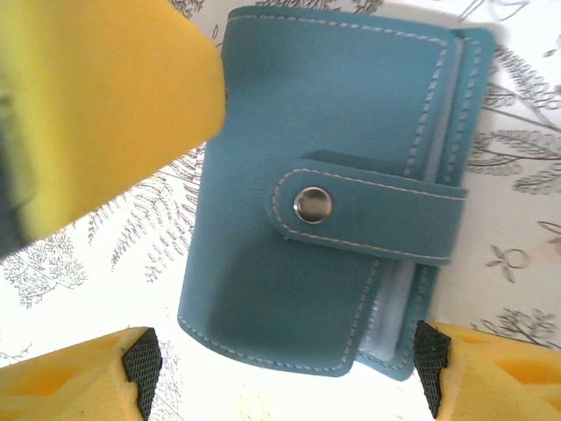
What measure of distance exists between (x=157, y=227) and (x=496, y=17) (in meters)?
0.14

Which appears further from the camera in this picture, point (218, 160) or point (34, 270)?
point (34, 270)

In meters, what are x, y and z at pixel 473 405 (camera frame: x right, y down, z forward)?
(0.038, 0.038, 0.067)

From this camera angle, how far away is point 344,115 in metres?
0.09

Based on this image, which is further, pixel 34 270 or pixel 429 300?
pixel 34 270

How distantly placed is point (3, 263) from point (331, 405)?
0.19m

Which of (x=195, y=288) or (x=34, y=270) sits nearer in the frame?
(x=195, y=288)

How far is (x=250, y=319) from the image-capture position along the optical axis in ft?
0.33

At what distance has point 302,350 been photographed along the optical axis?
10.0 centimetres

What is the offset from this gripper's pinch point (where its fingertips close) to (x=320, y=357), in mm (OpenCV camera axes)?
(10, 8, 7)

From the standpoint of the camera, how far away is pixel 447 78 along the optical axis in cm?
8.8

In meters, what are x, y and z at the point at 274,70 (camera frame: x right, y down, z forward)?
(-0.002, -0.038, 0.093)

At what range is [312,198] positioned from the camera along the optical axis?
89 millimetres

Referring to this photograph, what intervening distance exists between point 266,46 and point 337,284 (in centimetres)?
6.8

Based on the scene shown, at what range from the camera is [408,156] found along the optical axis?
0.09 meters

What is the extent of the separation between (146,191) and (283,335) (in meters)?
0.09

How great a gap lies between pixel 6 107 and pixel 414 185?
0.266 ft

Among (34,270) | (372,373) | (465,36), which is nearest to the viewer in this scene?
(465,36)

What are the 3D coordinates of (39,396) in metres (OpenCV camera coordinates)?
(-0.042, 0.032, 0.059)

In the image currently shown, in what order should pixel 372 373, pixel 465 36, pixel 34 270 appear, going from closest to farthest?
pixel 465 36 < pixel 372 373 < pixel 34 270

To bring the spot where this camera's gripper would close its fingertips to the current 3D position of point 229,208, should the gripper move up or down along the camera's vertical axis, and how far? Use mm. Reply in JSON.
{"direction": "up", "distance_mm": 36}

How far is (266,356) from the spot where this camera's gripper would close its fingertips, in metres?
0.01

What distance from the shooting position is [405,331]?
10.0 centimetres

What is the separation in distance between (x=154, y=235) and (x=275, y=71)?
91 millimetres

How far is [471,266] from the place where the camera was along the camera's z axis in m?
0.10

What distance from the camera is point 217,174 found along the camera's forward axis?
0.10m

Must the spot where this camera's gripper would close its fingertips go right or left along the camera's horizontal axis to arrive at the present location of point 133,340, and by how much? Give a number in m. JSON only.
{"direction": "left", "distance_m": 0.036}
